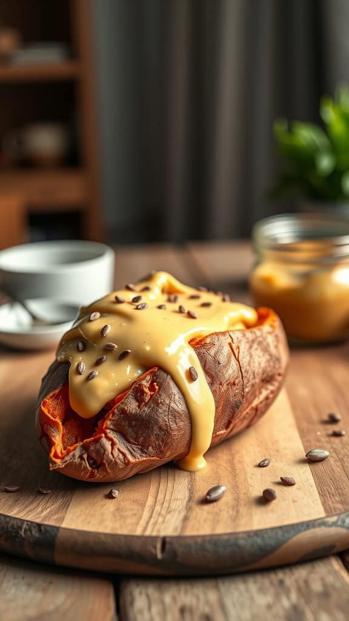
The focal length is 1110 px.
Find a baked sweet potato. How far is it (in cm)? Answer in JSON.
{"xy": [163, 407], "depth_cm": 53.1}
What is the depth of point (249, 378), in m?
0.57
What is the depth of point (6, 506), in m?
0.52
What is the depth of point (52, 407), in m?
0.54
